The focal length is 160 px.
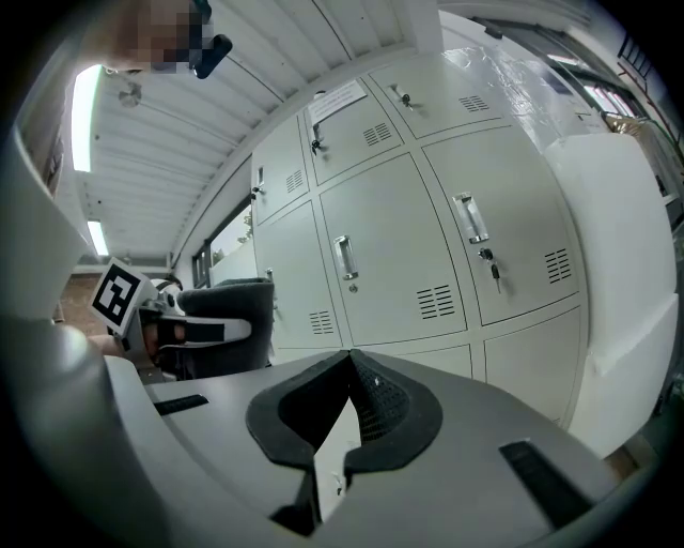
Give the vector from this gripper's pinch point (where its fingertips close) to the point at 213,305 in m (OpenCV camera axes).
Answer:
(-0.135, -0.017, 0.035)

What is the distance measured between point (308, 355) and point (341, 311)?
0.185 metres

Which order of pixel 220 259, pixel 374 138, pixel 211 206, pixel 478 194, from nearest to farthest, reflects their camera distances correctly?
pixel 478 194 → pixel 374 138 → pixel 211 206 → pixel 220 259

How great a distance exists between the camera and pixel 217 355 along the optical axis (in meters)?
0.136

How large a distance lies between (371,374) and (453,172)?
1.322ft

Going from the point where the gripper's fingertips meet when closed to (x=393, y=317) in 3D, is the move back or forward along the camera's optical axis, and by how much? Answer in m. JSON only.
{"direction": "forward", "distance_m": 0.232}

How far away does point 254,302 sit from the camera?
172 mm

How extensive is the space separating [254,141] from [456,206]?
1.905 m

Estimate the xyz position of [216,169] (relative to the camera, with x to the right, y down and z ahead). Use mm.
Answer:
(-1694, -1330, 1550)

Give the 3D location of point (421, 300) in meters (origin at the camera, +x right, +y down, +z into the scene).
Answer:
(0.155, 0.059, 0.314)

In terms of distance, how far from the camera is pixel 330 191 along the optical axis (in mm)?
412

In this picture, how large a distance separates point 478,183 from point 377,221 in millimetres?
239

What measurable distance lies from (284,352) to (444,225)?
57.6 centimetres

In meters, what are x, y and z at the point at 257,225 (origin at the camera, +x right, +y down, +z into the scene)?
(-0.340, -0.177, 0.554)

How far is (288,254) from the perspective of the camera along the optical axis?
0.476 m

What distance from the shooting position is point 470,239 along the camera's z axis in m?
0.272

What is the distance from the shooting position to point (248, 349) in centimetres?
16.4

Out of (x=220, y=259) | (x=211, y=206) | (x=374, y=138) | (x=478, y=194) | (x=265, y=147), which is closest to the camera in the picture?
(x=478, y=194)

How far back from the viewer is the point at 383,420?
0.215ft

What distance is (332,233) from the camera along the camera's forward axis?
40.7 centimetres

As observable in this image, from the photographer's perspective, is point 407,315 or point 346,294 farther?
point 346,294

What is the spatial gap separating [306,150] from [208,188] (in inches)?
87.06

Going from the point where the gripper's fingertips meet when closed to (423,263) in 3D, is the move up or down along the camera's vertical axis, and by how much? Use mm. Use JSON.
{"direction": "up", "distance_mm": 70}

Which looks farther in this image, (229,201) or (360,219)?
(229,201)

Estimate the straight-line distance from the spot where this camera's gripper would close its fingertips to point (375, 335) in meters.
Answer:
0.276

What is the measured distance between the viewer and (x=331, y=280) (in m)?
0.407

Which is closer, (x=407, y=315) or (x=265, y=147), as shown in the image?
(x=407, y=315)
